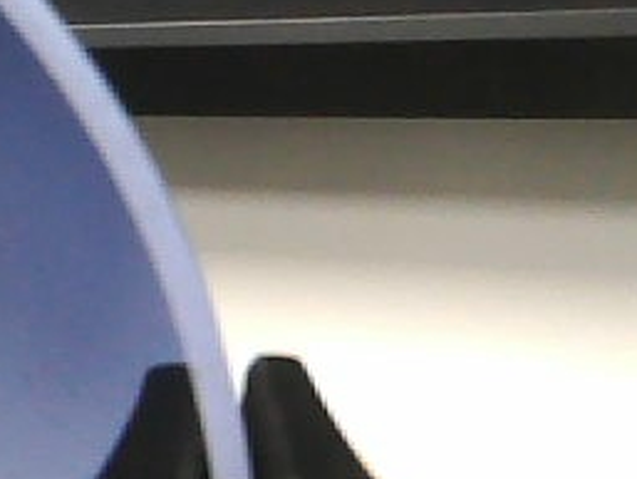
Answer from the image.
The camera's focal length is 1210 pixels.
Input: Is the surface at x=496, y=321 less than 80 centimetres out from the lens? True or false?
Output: True.
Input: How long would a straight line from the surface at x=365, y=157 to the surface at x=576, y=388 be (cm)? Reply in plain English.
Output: Taking depth into account, the surface at x=365, y=157 and the surface at x=576, y=388 are 9.2 centimetres apart.
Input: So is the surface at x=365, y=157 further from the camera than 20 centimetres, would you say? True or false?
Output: True.
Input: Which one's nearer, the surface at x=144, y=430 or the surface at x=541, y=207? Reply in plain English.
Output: In the depth comparison of the surface at x=144, y=430 and the surface at x=541, y=207, the closer one is the surface at x=144, y=430.
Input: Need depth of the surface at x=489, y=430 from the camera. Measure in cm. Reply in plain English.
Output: Seen from the camera, the surface at x=489, y=430 lies at a depth of 37.6 centimetres.
